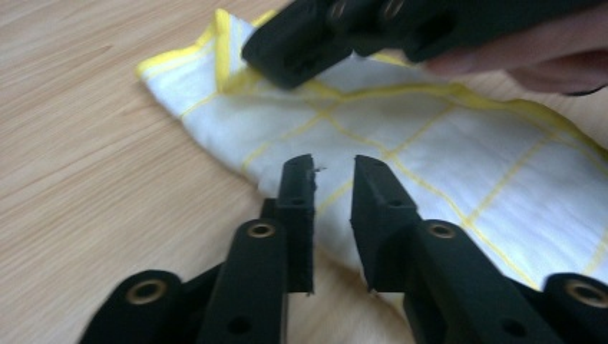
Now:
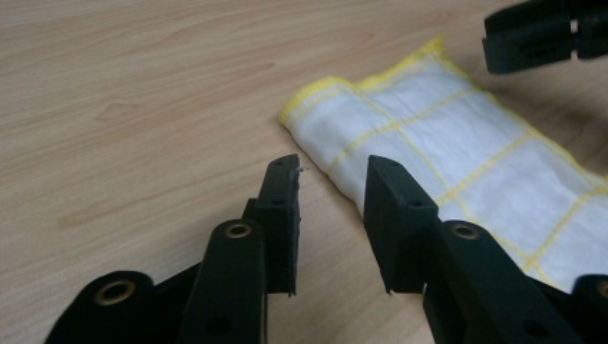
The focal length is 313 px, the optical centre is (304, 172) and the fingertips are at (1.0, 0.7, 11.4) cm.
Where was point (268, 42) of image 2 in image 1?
[107, 22]
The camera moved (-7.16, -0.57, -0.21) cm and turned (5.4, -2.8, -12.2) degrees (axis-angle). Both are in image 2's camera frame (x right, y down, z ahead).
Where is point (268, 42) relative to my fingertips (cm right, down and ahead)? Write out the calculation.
Match in image 1: (107, 22)
Lens distortion: small
Corrected for the turn = (107, 22) rotated by (-5.4, 2.8, 12.2) degrees = (166, 26)
Parallax in x = 166 - 268 = -102 px
Pixels from centre = 166 - 304 = -138 px
Depth = (focal length * move right - pixels from centre * move ahead) / parallax = (313 * (-7.16) - (-138) * (-0.21)) / (-102) = (-2241.08 - 28.98) / (-102) = -2270.06 / (-102) = 22.3 cm
Right of the camera = (x - centre x) * depth / focal length = (268 - 304) * 22.3 / 313 = -2.6 cm
Down from the camera = (y - centre y) * depth / focal length = (42 - 172) * 22.3 / 313 = -9.3 cm
Offset = (right, down, depth) - fingertips = (-2.6, -9.3, 22.3) - (1.0, 0.7, 11.4) = (-3.6, -10.0, 10.9) cm
Between the fingers? no
